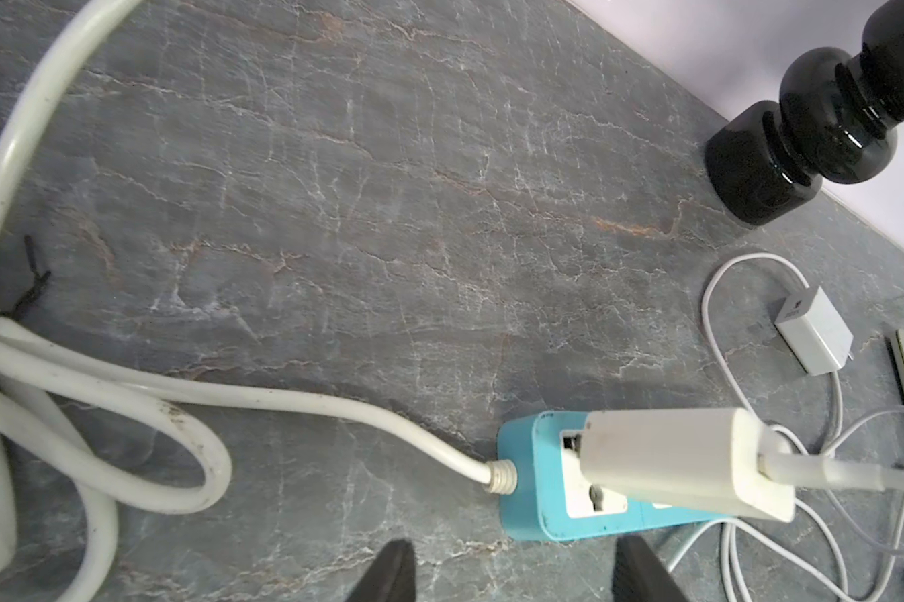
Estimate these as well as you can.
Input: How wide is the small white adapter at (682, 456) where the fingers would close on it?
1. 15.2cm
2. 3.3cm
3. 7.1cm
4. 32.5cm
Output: 2
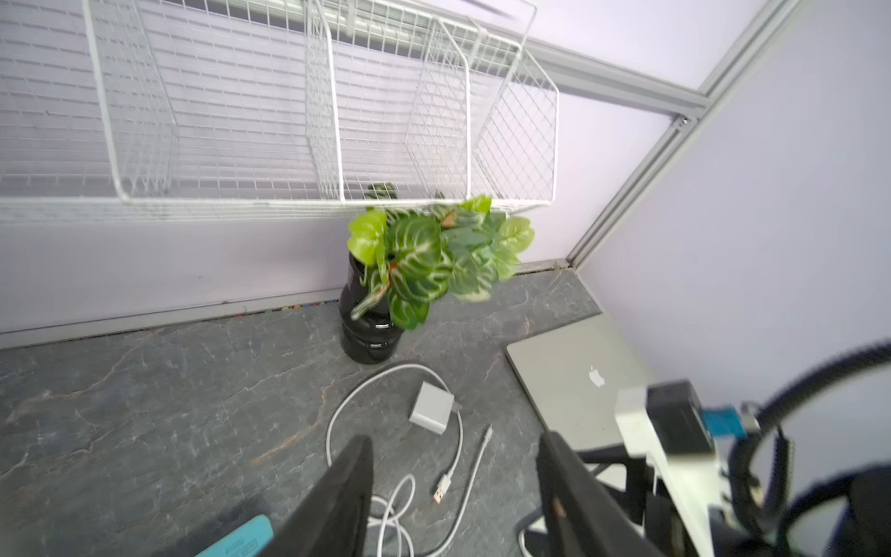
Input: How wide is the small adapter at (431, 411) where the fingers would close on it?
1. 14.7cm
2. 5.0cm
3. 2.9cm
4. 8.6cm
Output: 2
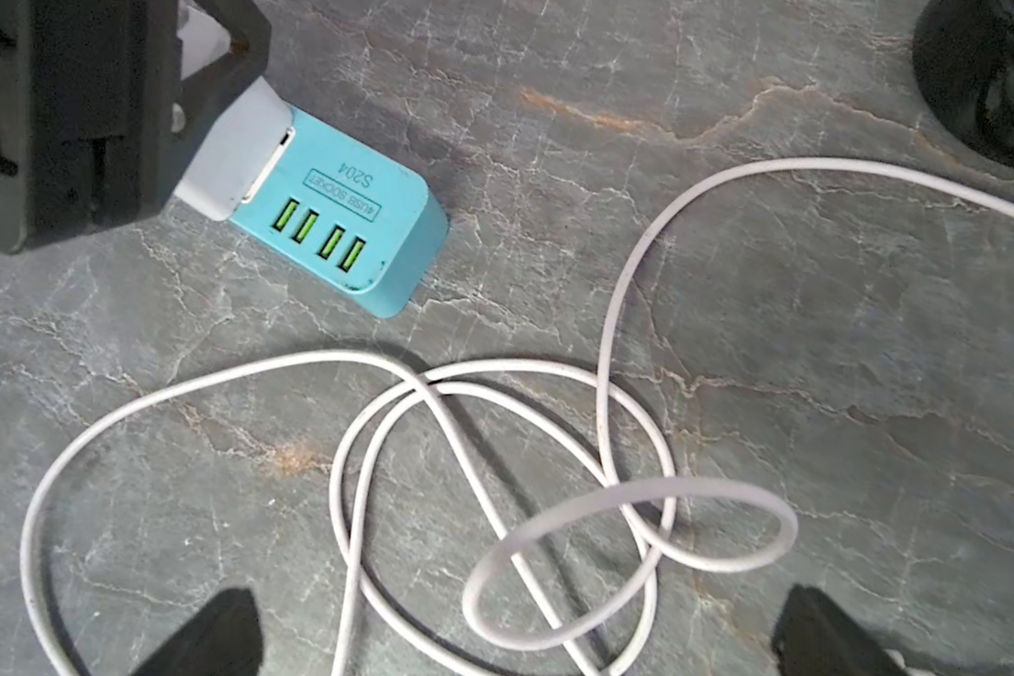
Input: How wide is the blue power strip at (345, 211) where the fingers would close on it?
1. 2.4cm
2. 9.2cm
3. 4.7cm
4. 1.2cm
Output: 3
